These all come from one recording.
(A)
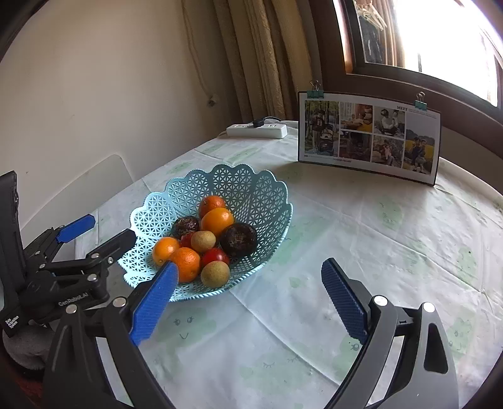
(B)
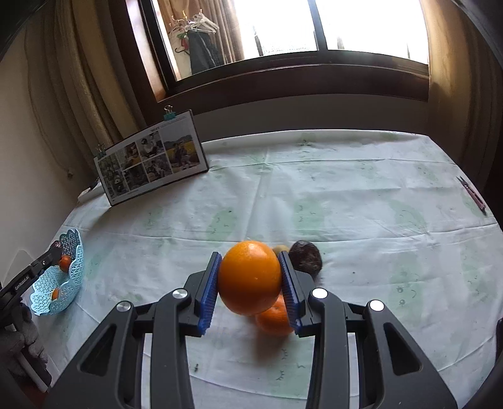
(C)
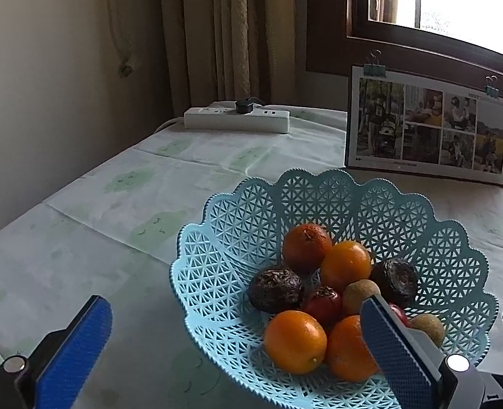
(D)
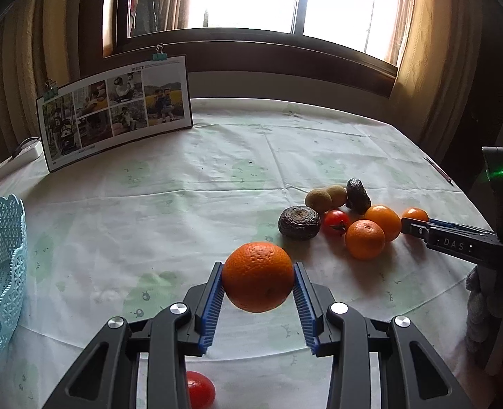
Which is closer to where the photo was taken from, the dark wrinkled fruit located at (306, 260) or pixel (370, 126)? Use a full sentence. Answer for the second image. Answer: Between the dark wrinkled fruit located at (306, 260) and pixel (370, 126), the one more in the foreground is the dark wrinkled fruit located at (306, 260).
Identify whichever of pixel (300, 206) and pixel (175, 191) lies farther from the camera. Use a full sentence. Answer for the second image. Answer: Of pixel (300, 206) and pixel (175, 191), the one with the larger depth is pixel (175, 191).
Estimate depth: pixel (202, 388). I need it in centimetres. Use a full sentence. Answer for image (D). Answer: As far as I can tell, pixel (202, 388) is 8.6 centimeters from the camera.
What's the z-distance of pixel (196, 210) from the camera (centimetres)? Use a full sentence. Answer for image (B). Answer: The camera is separated from pixel (196, 210) by 32.2 centimeters.
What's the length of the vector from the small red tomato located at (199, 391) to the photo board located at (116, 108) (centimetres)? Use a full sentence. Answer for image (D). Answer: The small red tomato located at (199, 391) and the photo board located at (116, 108) are 39.6 centimeters apart.
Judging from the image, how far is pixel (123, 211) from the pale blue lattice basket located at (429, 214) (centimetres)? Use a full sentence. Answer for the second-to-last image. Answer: The real-world distance between pixel (123, 211) and the pale blue lattice basket located at (429, 214) is approximately 30.5 centimeters.
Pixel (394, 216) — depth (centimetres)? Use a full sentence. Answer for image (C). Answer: Pixel (394, 216) appears at a camera distance of 25.6 centimeters.
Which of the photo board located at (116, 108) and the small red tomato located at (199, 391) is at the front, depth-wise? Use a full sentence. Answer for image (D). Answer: Of the photo board located at (116, 108) and the small red tomato located at (199, 391), the shallower in depth is the small red tomato.
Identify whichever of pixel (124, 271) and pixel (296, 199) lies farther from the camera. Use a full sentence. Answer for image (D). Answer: Ranking pixel (124, 271) and pixel (296, 199) by depth, the farther comes out as pixel (296, 199).
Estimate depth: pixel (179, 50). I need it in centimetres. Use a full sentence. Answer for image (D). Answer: Pixel (179, 50) sits 56.3 centimeters from the camera.
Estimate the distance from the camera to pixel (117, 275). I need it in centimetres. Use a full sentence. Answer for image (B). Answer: Looking through the camera, pixel (117, 275) is about 24.6 centimeters away.
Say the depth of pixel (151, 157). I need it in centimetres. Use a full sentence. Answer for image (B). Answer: The depth at pixel (151, 157) is 39.4 centimeters.
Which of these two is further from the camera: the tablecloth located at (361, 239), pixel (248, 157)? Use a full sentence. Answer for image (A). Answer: From the camera's viewpoint, the farther of the tablecloth located at (361, 239) and pixel (248, 157) is pixel (248, 157).
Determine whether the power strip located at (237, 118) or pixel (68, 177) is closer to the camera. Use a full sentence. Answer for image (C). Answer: Out of the power strip located at (237, 118) and pixel (68, 177), closest to the camera is the power strip located at (237, 118).
